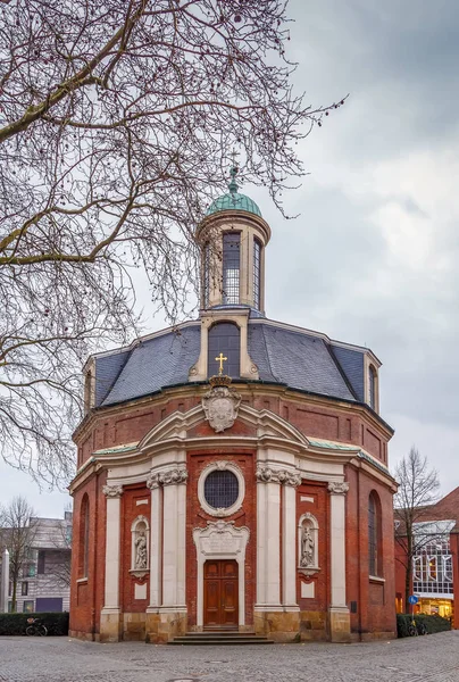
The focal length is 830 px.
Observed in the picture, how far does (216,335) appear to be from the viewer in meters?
30.2

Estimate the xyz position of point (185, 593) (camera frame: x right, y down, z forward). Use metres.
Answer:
(-1.42, 8.23, 27.16)

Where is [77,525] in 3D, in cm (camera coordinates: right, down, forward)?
(-644, 783, 3538)

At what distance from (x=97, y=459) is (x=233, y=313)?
24.3 feet

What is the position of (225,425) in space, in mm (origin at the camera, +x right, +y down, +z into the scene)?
(-134, 2844, 28016)

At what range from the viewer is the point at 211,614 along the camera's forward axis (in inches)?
1066

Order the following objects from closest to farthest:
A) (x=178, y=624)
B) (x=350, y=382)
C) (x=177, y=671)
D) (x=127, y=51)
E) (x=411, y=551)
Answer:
(x=127, y=51), (x=177, y=671), (x=178, y=624), (x=350, y=382), (x=411, y=551)

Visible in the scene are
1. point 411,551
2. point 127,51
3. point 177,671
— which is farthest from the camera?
point 411,551

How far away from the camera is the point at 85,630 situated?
3133 centimetres

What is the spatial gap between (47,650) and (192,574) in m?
5.08

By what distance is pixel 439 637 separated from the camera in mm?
35781

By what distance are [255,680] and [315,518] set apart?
1321 cm

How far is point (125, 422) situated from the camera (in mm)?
31156

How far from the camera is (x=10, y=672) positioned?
18672mm

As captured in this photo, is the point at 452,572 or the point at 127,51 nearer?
the point at 127,51

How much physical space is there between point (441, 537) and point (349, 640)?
103 feet

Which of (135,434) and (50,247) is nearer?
(50,247)

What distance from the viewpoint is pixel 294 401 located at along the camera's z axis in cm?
2967

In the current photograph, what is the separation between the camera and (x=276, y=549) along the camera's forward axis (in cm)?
2733

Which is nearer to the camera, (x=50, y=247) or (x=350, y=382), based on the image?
(x=50, y=247)

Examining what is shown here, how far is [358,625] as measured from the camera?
29328 millimetres

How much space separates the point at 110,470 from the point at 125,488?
0.88 meters

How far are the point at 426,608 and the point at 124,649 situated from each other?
1552 inches
